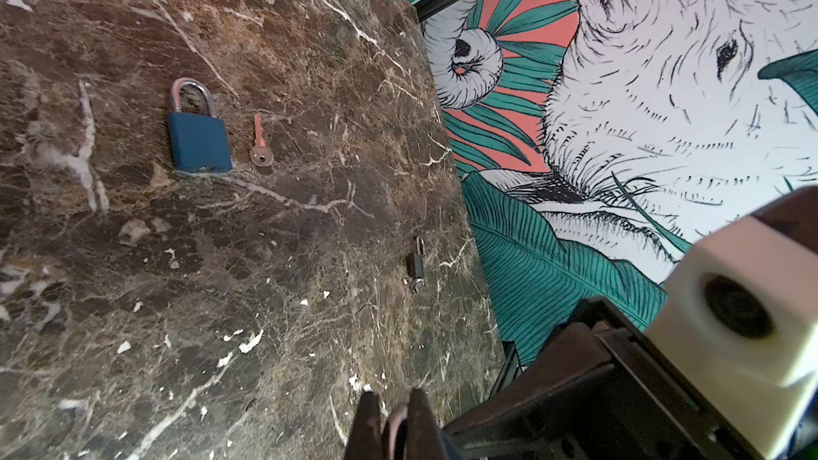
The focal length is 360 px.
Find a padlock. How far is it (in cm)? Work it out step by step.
Location: (201, 150)
Edges: (169, 130), (222, 121)
Size in the image = √((222 - 169)² + (130 - 121)²) = 54 px
Actual size ≈ 3.5 cm
Distance from the camera = focal length × actual size / size in the image = 360 × 3.5 / 54 = 23.3 cm
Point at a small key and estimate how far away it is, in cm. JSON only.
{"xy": [261, 156], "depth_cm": 30.0}
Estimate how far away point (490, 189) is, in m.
0.798
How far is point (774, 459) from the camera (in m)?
0.130
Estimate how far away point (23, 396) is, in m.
0.157
